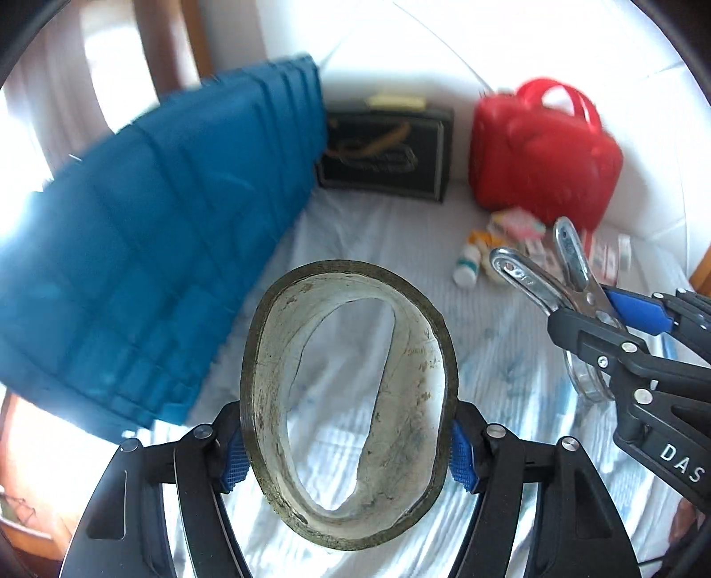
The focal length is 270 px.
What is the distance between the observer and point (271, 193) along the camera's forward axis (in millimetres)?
310

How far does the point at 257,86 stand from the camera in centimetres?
22.1

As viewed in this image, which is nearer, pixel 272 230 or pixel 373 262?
pixel 272 230

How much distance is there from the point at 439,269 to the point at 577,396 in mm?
277

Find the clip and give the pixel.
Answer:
[538,278]

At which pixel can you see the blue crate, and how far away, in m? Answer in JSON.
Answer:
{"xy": [147, 249], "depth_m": 0.158}

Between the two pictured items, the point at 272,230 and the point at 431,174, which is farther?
the point at 431,174

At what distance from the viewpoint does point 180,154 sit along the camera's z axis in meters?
0.16

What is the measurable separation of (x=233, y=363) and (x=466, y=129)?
1.993ft

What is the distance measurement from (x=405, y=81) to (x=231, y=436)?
2.034 ft

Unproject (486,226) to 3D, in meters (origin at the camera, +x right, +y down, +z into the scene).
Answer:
(0.252, -0.144, 0.451)

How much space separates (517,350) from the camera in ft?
0.99

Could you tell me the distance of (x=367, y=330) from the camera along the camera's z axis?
0.34 metres

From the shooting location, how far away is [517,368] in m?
0.29

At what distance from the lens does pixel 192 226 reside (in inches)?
7.85

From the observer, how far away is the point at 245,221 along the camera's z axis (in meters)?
0.27

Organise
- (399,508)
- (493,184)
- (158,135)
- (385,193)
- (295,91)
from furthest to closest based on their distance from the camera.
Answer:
(385,193)
(493,184)
(295,91)
(158,135)
(399,508)

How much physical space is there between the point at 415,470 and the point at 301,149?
16.00 inches

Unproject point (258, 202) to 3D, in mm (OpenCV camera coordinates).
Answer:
(-106, -116, 287)
